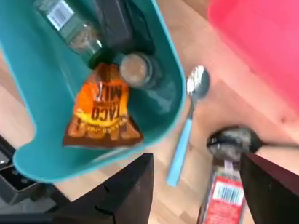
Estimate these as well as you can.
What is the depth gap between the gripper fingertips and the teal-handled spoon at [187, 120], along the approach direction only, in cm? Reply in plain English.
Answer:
Projected onto the approach axis, the distance from the fingertips to the teal-handled spoon at [187, 120] comes to 19.8 cm.
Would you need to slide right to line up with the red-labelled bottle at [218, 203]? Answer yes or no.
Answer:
Yes.
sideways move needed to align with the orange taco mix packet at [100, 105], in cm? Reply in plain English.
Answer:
Lining my fingers up with the orange taco mix packet at [100, 105] takes a sideways move of 9.5 cm left.
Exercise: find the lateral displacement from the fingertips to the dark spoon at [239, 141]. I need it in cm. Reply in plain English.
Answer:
The left/right displacement of the dark spoon at [239, 141] relative to the tool tip is 6.3 cm right.
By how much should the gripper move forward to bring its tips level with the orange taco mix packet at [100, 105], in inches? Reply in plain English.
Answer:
Looking down the gripper's axis, the fingertips are behind the orange taco mix packet at [100, 105] by 5.8 in.
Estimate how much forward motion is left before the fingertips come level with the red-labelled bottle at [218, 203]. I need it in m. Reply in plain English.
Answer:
The fingertips would draw even with the red-labelled bottle at [218, 203] after a forward move of 0.117 m.
